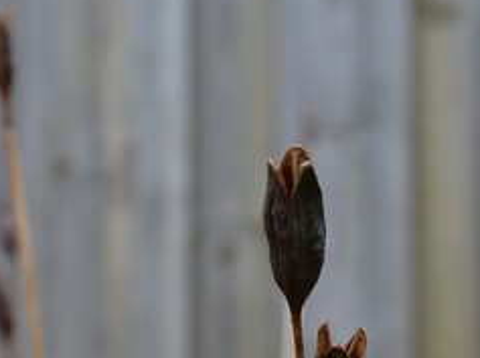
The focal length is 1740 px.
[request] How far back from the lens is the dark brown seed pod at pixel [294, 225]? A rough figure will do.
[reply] 42 centimeters
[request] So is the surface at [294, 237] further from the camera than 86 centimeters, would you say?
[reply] no
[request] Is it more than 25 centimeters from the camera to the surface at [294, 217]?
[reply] yes
